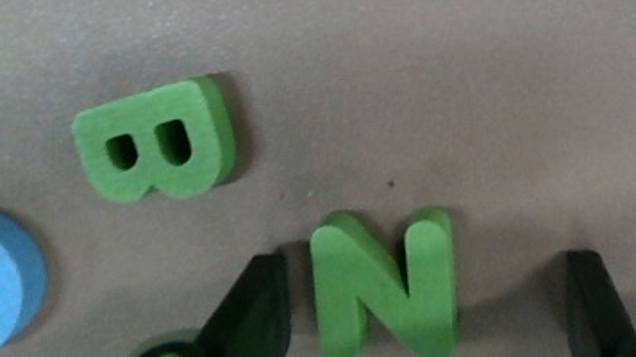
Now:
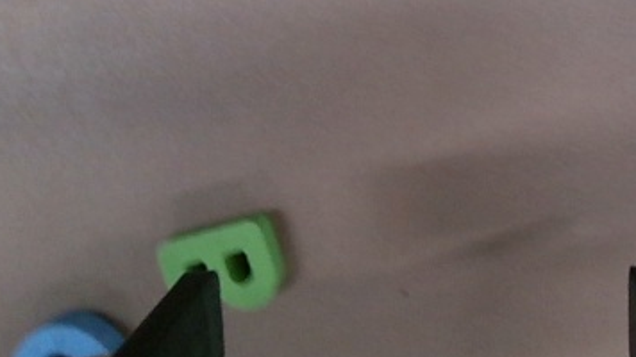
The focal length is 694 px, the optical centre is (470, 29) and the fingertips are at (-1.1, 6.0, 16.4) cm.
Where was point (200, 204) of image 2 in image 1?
[132, 64]
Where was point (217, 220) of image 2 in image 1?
[152, 83]
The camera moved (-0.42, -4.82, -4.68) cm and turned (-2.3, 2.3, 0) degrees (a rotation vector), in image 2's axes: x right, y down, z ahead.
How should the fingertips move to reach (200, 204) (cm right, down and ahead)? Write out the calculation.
Match in image 1: (132, 64)
Lens distortion: small
With the camera's turn undone = (132, 64) rotated by (2.3, -2.3, 0) degrees = (97, 37)
Shift in y = 37 - 204 = -167 px
Pixels from centre = 37 - 29 = 8 px
Depth = (focal length × move down - pixels from centre × move ahead) / shift = (694 × (-4.82) - 8 × (-4.68)) / (-167) = (-3345.08 - (-37.44)) / (-167) = -3307.64 / (-167) = 19.8 cm
Right of the camera = (x - centre x) × depth / focal length = (200 - 470) × 19.8 / 694 = -7.7 cm
Down from the camera = (y - centre y) × depth / focal length = (204 - 29) × 19.8 / 694 = 5.0 cm
From the fingertips = (right, down, depth) - fingertips = (-7.7, 5.0, 19.8) - (-1.1, 6.0, 16.4) = (-6.6, -1.0, 3.4) cm
Is that point where the fingertips would close? no
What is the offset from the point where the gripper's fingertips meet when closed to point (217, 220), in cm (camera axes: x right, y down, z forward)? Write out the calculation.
Match in image 1: (152, 83)
Lens distortion: small
With the camera's turn undone = (152, 83) rotated by (2.3, -2.3, 0) degrees = (118, 56)
Shift in y = 56 - 220 = -164 px
Pixels from centre = 56 - 29 = 27 px
Depth = (focal length × move down - pixels from centre × move ahead) / shift = (694 × (-4.82) - 27 × (-4.68)) / (-164) = (-3345.08 - (-126.36)) / (-164) = -3218.72 / (-164) = 19.6 cm
Right of the camera = (x - centre x) × depth / focal length = (217 - 470) × 19.6 / 694 = -7.1 cm
Down from the camera = (y - centre y) × depth / focal length = (220 - 29) × 19.6 / 694 = 5.4 cm
From the fingertips = (right, down, depth) - fingertips = (-7.1, 5.4, 19.6) - (-1.1, 6.0, 16.4) = (-6.0, -0.6, 3.2) cm
Is that point where the fingertips would close? no
